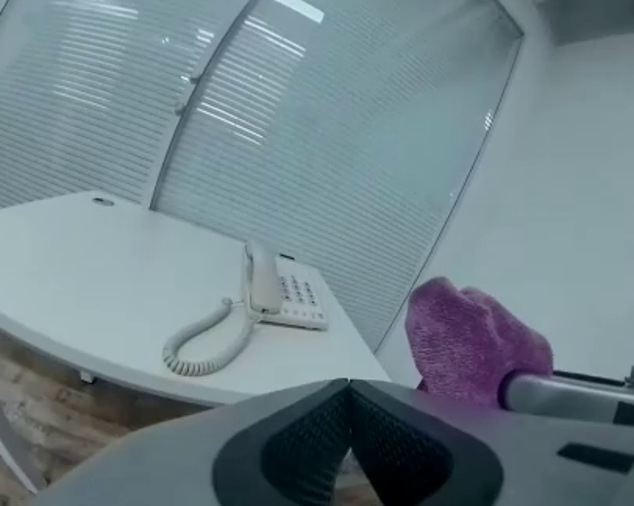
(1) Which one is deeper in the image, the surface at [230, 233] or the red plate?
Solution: Not visible.
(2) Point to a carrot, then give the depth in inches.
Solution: Not visible.
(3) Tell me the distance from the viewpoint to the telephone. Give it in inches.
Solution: 16.4 inches.
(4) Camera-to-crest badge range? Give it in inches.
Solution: Not in the image.
